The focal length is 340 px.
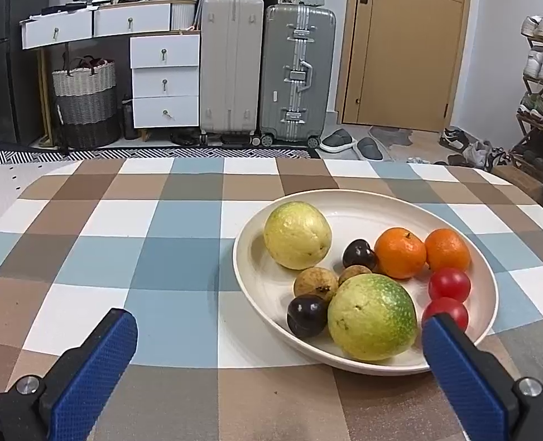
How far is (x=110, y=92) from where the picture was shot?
1.804m

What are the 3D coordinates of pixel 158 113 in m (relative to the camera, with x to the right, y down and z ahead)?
(-0.660, -0.620, 1.861)

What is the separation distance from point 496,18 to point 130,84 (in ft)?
9.323

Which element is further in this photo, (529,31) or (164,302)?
(529,31)

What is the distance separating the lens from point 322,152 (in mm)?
1993

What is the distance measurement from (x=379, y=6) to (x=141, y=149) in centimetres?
208.3

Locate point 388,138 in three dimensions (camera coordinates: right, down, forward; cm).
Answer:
(91.1, -63.9, 251.2)

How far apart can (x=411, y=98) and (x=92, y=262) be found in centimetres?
302.0

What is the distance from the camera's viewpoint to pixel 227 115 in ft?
6.267

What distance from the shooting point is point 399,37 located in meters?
2.392

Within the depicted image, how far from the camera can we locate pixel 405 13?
227.4cm

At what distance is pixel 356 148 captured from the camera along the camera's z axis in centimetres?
204.5

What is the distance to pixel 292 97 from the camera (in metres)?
1.866

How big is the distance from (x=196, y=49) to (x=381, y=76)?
1.640 metres

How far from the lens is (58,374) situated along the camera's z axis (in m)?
0.066

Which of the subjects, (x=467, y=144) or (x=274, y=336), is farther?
(x=467, y=144)

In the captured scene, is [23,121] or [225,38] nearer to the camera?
[225,38]

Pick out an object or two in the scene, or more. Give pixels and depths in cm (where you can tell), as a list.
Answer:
- cream plate (252,276)
- yellow guava (297,234): 24.6 cm
- green guava (372,317): 17.4 cm
- checked cloth (154,253): 28.1 cm
